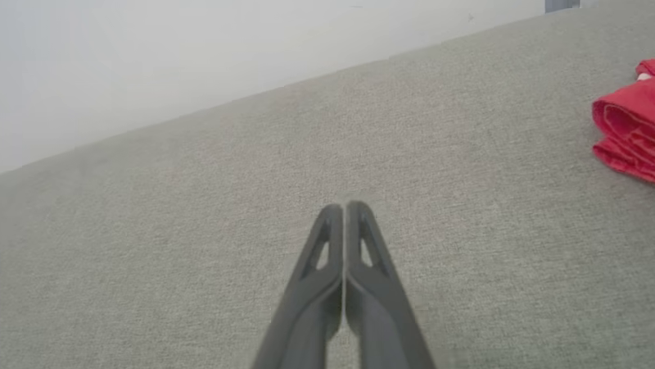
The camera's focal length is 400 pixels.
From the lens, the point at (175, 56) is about 63.0 centimetres away.
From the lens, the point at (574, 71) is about 29.2 centimetres away.
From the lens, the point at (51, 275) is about 32.0 centimetres away.
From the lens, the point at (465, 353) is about 18.1 centimetres away.
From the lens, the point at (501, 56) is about 34.7 centimetres away.
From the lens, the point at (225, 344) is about 22.3 centimetres away.
